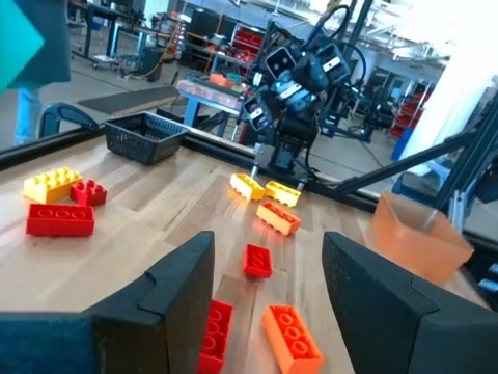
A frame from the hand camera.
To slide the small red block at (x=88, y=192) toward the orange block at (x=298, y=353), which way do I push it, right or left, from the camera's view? right
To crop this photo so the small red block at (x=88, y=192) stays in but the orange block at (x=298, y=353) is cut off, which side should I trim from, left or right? right
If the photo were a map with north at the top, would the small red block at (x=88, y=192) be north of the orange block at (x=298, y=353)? yes
